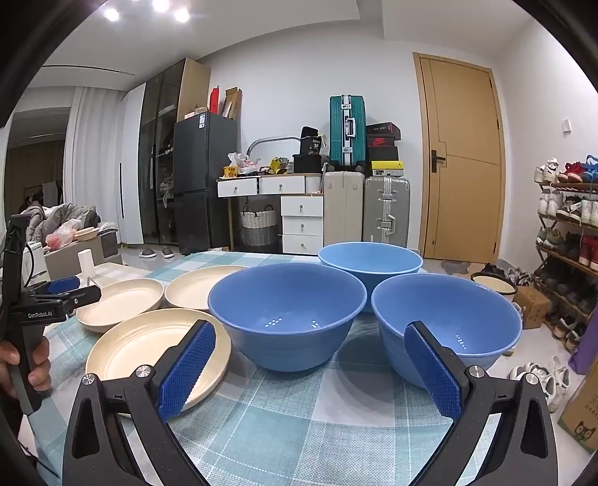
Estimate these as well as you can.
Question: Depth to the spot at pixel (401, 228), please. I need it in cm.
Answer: about 184.4 cm

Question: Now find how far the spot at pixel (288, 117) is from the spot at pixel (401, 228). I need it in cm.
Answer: about 175.2 cm

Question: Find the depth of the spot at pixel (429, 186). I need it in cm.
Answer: about 216.9 cm

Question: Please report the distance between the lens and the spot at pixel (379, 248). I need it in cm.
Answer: about 48.7 cm

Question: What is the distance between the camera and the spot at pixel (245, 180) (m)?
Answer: about 2.085 m

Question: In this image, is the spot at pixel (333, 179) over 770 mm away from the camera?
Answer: yes

